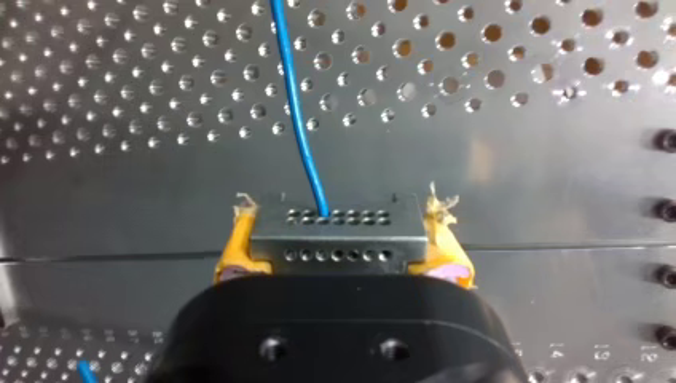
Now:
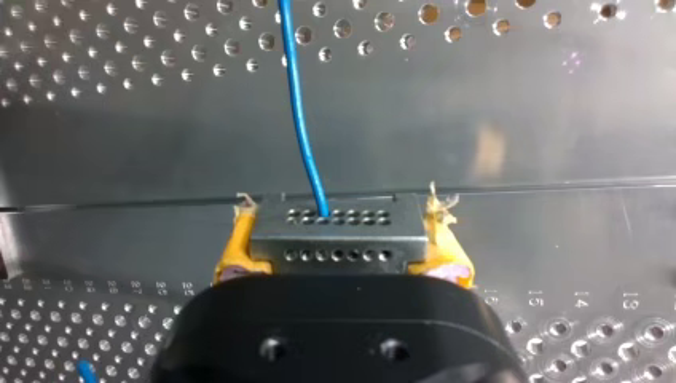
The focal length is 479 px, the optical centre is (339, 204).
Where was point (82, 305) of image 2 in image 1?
[78, 353]
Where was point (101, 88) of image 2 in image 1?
[99, 149]
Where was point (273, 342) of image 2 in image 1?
on the gripper
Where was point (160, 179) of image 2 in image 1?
[156, 235]
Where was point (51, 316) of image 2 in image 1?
[48, 363]
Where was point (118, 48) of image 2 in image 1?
[116, 113]
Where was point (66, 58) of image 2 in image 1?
[65, 120]
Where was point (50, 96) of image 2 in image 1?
[49, 155]
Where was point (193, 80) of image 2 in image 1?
[189, 144]
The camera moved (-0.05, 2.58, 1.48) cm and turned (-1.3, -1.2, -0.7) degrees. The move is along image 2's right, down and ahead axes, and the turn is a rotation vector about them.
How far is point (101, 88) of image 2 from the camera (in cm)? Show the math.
In image 1: (99, 149)
Lens distortion: small
Corrected for the turn = (99, 149) rotated by (1.3, 1.2, 0.7) degrees = (111, 136)
Shift in y = 136 − 88 = 48 px
Pixels from centre = 136 − 204 = -68 px
Depth = (focal length × move down − pixels from centre × move ahead) ÷ shift = (479 × 2.58 − (-68) × 1.48) ÷ 48 = (1235.82 − (-100.64)) ÷ 48 = 1336.46 ÷ 48 = 27.8 cm
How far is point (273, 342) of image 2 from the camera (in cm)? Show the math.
In image 1: it moves with the camera, so can't triangulate
Estimated depth ≈ 7.5 cm
